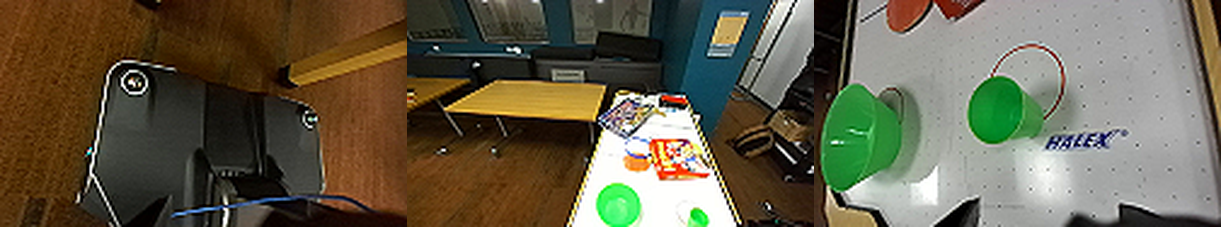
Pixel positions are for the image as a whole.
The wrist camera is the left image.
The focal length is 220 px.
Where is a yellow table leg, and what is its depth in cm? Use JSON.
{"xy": [344, 56], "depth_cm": 81.2}
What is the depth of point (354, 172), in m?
1.279
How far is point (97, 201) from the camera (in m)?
0.423
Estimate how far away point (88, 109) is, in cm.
69.3
